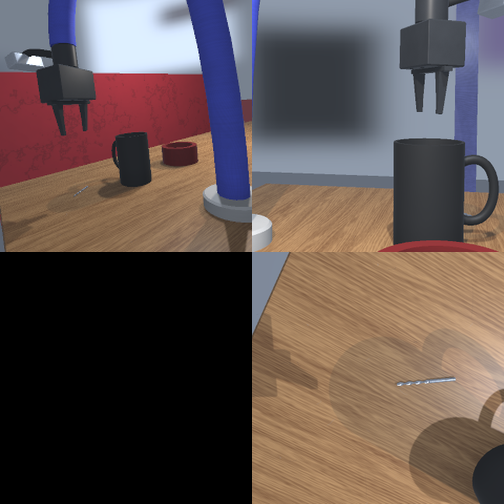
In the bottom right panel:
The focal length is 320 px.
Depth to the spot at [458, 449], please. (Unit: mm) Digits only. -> 289
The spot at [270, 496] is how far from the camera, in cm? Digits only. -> 30.2
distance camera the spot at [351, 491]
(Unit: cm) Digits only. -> 30.0
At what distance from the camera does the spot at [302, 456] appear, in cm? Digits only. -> 29.2
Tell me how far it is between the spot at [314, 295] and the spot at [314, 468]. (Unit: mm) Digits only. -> 156
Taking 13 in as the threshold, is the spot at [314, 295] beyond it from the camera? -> no
